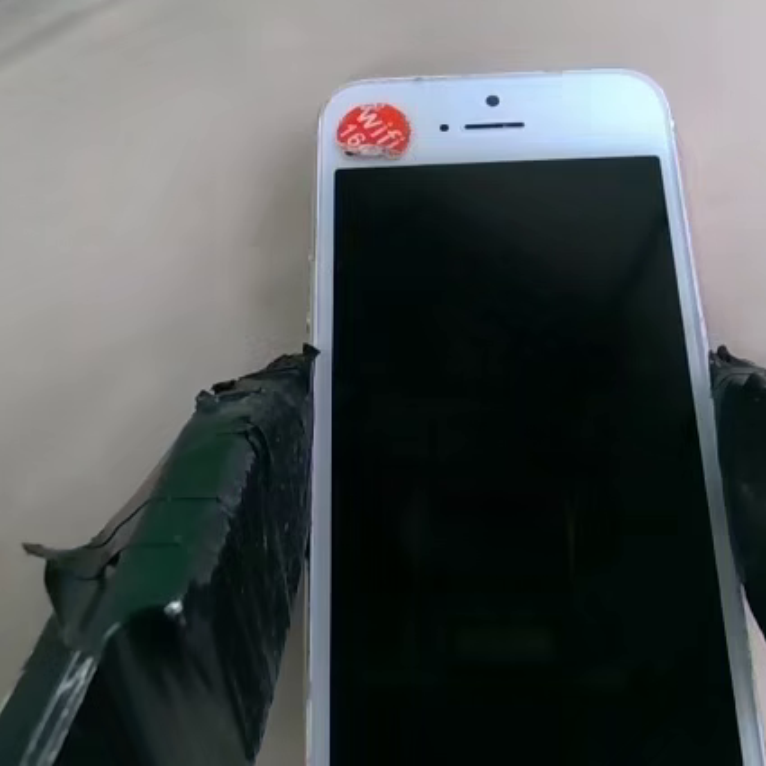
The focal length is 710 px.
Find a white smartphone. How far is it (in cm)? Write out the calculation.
Pixel: (500, 444)
Endpoints: (316, 419), (712, 419)
Size in pixels = 712 - 316 = 396 px
Actual size ~ 5.3 cm
Depth = focal length * actual size / size in pixels = 710 * 5.3 / 396 = 9.5 cm
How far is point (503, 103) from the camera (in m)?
0.115
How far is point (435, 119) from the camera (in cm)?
11.3
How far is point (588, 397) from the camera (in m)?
0.096
